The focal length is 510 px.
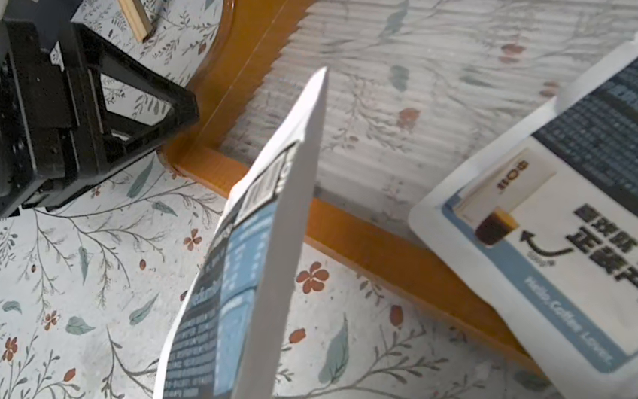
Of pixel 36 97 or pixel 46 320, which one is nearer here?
pixel 36 97

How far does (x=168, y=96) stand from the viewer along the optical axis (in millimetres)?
257

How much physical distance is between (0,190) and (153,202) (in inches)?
5.56

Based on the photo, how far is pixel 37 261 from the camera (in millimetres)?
383

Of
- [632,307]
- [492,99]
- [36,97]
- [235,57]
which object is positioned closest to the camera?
[632,307]

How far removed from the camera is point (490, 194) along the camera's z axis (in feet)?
0.706

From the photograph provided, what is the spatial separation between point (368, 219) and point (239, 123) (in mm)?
125

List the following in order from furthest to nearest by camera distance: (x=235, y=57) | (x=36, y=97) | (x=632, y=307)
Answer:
(x=235, y=57) > (x=36, y=97) > (x=632, y=307)

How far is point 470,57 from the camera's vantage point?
0.289 metres

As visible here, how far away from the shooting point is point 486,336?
0.195m

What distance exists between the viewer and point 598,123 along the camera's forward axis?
212 millimetres

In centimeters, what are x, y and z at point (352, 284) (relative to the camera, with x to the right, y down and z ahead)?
(1.5, 4.0, 25.2)

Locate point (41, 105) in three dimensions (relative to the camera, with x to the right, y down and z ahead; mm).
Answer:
(-118, -37, 203)

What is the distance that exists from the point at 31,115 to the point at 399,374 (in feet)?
0.611

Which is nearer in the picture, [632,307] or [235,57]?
[632,307]

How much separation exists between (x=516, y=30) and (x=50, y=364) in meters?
0.338

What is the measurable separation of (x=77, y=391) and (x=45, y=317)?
77 millimetres

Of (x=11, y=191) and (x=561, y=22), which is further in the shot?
(x=561, y=22)

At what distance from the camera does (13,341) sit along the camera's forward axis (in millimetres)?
347

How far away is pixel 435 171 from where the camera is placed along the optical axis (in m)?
0.263

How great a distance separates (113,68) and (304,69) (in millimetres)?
140

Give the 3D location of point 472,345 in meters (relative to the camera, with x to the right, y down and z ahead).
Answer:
(0.061, 0.056, 0.215)

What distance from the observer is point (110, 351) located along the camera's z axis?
29.9 cm
